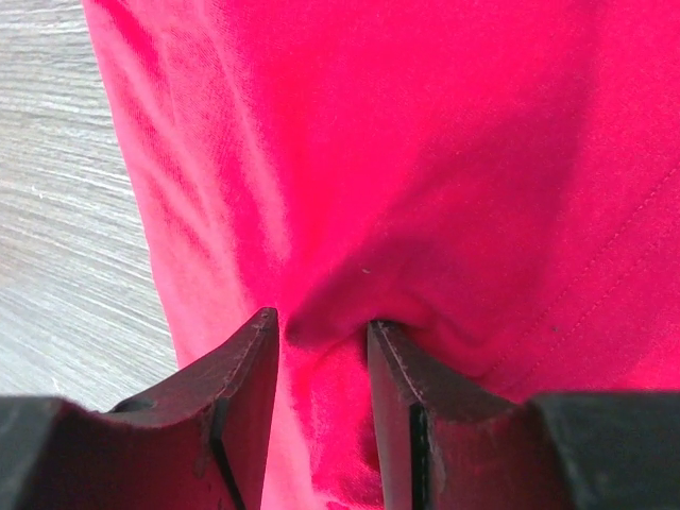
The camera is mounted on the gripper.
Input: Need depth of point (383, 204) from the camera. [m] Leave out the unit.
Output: 0.123
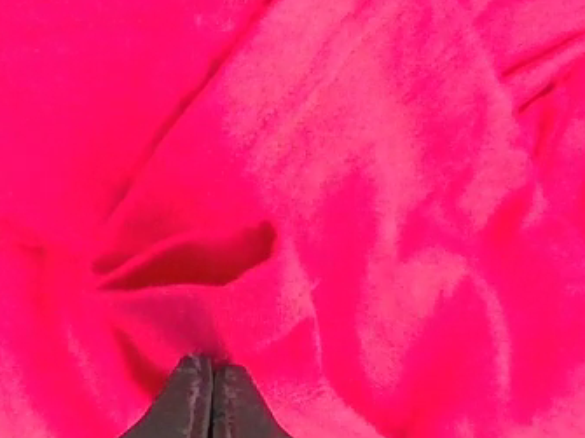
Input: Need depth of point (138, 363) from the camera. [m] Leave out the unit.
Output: 0.181
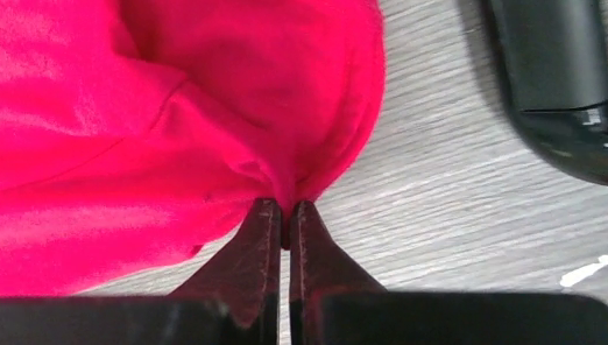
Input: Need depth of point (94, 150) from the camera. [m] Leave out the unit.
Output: 0.153
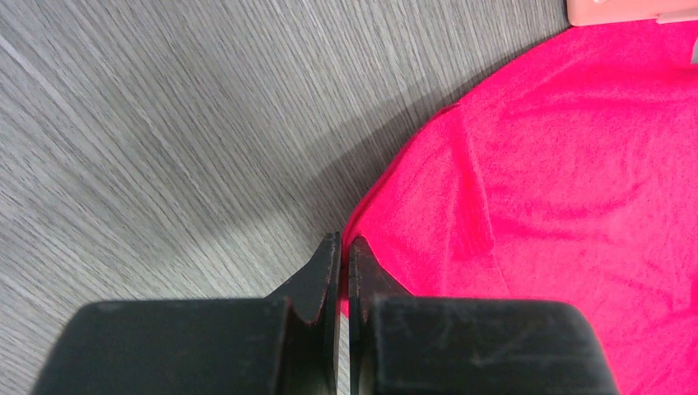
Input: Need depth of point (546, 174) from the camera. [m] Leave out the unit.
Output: 0.224
